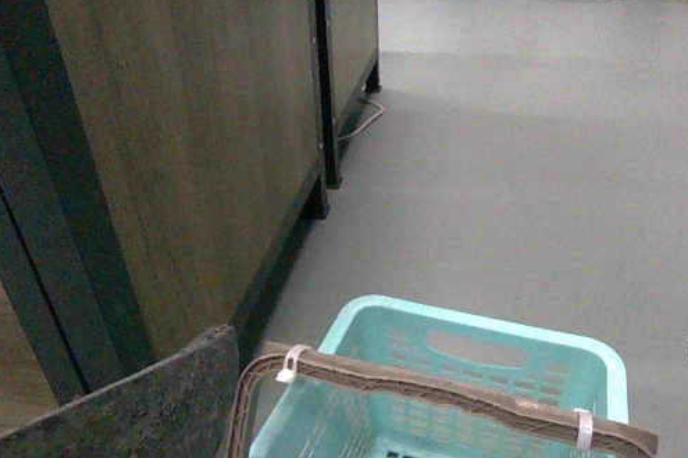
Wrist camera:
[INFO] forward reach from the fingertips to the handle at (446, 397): 16.7cm
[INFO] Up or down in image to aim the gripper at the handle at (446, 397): Down
